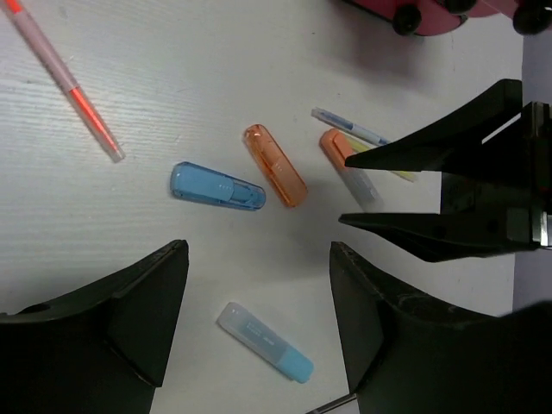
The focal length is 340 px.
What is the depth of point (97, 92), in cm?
23.0
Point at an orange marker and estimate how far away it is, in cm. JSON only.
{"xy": [23, 21], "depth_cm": 20.4}
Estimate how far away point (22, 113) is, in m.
0.21
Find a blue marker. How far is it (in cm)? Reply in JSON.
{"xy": [194, 183], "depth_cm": 26.0}
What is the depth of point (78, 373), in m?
0.07
